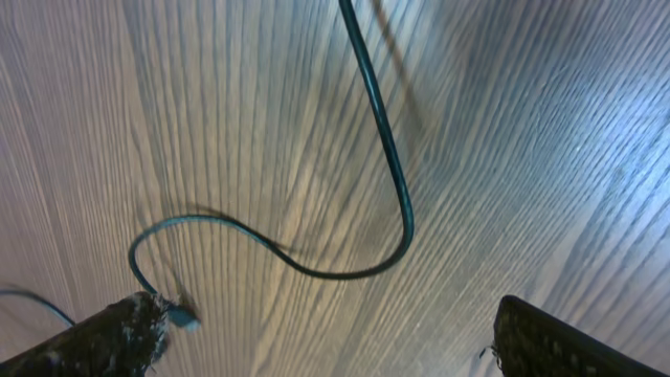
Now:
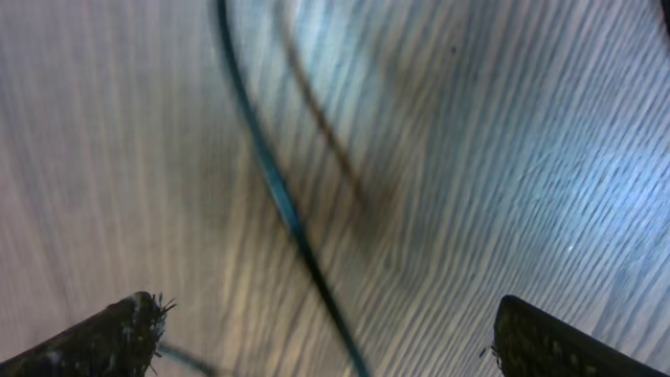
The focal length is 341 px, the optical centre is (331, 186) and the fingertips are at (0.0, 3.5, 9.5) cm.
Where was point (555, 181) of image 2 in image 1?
[572, 89]
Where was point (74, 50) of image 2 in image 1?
out of view
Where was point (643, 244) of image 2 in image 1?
[639, 147]
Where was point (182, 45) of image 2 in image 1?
out of view
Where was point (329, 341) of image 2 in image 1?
[371, 222]
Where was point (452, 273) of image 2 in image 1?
[479, 166]
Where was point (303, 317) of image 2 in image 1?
[353, 200]
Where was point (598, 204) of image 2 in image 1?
[605, 111]
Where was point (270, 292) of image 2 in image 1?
[328, 178]
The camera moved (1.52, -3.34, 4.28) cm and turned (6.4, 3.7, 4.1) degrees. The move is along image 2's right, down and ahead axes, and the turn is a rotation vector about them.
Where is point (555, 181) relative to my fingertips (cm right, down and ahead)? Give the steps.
In image 1: (572, 89)
Lens distortion: small
With the camera's turn undone = (572, 89) rotated by (-6.4, -3.7, -4.1) degrees = (529, 117)
Shift in y = 117 − 181 = -64 px
Pixels from centre = 117 − 186 = -69 px
Depth = (focal length × move down − pixels from centre × move ahead) ÷ shift = (341 × (-3.34) − (-69) × 4.28) ÷ (-64) = (-1138.94 − (-295.32)) ÷ (-64) = -843.62 ÷ (-64) = 13.2 cm
Right of the camera = (x − centre x) × depth ÷ focal length = (555 − 331) × 13.2 ÷ 341 = 8.7 cm
Down from the camera = (y − centre y) × depth ÷ focal length = (181 − 186) × 13.2 ÷ 341 = -0.2 cm
Offset = (right, down, depth) − fingertips = (8.7, -0.2, 13.2) − (0.0, 3.5, 9.5) = (8.7, -3.7, 3.7) cm
Between the fingers? no
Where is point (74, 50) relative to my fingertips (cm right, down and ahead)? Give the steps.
In image 1: out of view, so can't triangulate
Depth ≈ 14.1 cm
Right of the camera ≈ -10.8 cm
Down from the camera ≈ -5.7 cm
Offset = (right, down, depth) − fingertips = (-10.8, -5.7, 14.1) − (0.0, 3.5, 9.5) = (-10.8, -9.2, 4.6) cm
Between the fingers? no
